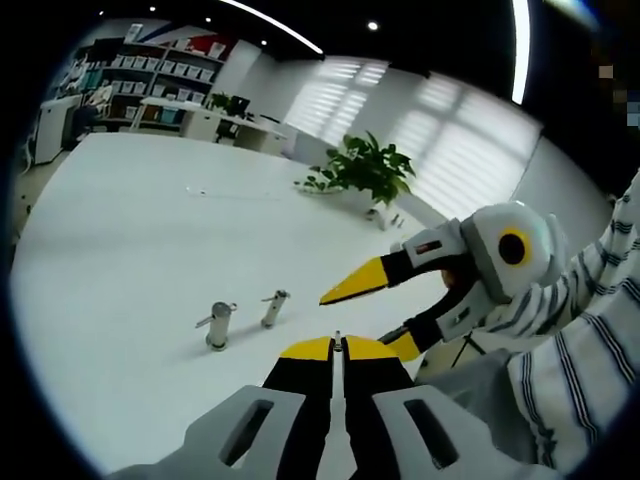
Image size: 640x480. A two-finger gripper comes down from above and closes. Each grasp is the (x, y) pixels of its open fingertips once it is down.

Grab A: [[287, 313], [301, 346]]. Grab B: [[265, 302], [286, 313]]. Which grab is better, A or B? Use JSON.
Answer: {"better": "B", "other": "finger_hits_object"}

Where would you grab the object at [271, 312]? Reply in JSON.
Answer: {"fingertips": [[266, 297], [281, 322]]}

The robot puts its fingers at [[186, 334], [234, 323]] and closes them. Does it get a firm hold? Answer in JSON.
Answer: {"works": true}

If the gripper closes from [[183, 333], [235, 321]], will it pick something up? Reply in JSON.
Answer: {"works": true}

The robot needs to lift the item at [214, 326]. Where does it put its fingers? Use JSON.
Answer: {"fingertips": [[197, 316], [237, 341]]}

